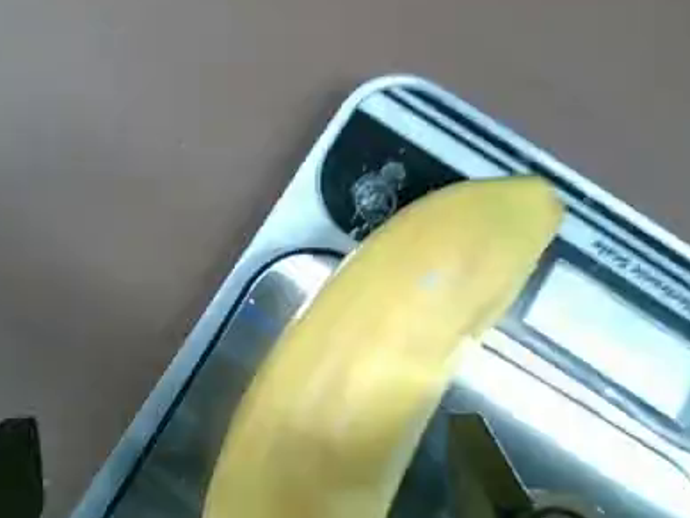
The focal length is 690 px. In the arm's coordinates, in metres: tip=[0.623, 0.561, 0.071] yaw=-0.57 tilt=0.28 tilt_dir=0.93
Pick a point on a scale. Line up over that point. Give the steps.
Scale: at (607, 346)
Where the gripper would land: (249, 420)
Gap right in the picture ≈ 0.098 m
Gap up in the picture ≈ 0.013 m
Picture right, in the arm's axes = (cos(yaw), sin(yaw)) = (cos(-0.57), sin(-0.57)) = (0.842, -0.540)
Picture up, in the arm's axes = (-sin(yaw), cos(yaw)) = (0.540, 0.842)
Move = gap right * picture right + gap up * picture up = 0.098 * (0.842, -0.540) + 0.013 * (0.540, 0.842) = (0.090, -0.042) m
Target = tip + move = (0.623, 0.561) + (0.090, -0.042) = (0.713, 0.519) m
Length of the move = sqrt(0.090^2 + (-0.042)^2) = 0.099 m
Already lined up (within 0.02 m)? 0.099 >= 0.02, so no
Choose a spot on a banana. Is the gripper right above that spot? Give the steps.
Banana: at (363, 408)
Where the gripper would land: (249, 420)
Gap right in the picture ≈ 0.025 m
Gap up in the picture ≈ 0.003 m
Picture right, in the arm's axes = (cos(yaw), sin(yaw)) = (cos(-0.57), sin(-0.57)) = (0.842, -0.540)
Picture up, in the arm's axes = (-sin(yaw), cos(yaw)) = (0.540, 0.842)
Move = gap right * picture right + gap up * picture up = 0.025 * (0.842, -0.540) + 0.003 * (0.540, 0.842) = (0.023, -0.011) m
Target = tip + move = (0.623, 0.561) + (0.023, -0.011) = (0.646, 0.550) m
Length of the move = sqrt(0.023^2 + (-0.011)^2) = 0.025 m
Lined up (within 0.02 m)? 0.025 >= 0.02, so no
